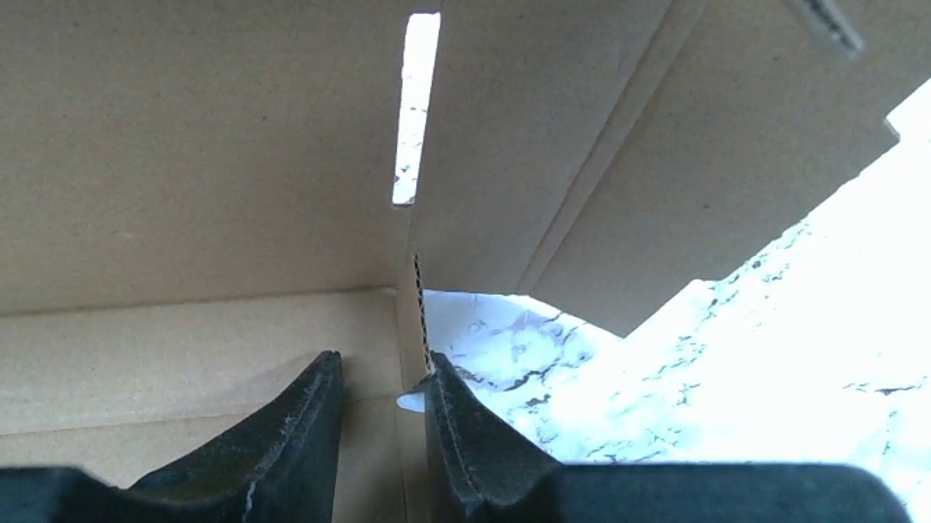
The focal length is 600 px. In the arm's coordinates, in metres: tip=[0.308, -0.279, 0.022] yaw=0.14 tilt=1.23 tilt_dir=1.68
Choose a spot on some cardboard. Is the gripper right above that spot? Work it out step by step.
Cardboard: pixel (114, 230)
Spot straight below the gripper: (380, 369)
Offset right in the image ≈ -0.058 m
Offset up in the image ≈ 0.020 m
Image right, in the arm's axes = (cos(yaw), sin(yaw)) = (cos(0.14), sin(0.14)) = (0.990, 0.140)
Image up, in the arm's axes = (-sin(yaw), cos(yaw)) = (-0.140, 0.990)
Move = offset right × image right + offset up × image up = -0.058 × (0.990, 0.140) + 0.020 × (-0.140, 0.990) = (-0.060, 0.012) m
New position = tip + move = (0.308, -0.279) + (-0.060, 0.012) = (0.248, -0.267) m
Distance to move = √((-0.060)² + 0.012²) = 0.061 m
Lined up (within 0.02 m)? 0.061 ≥ 0.02, so no
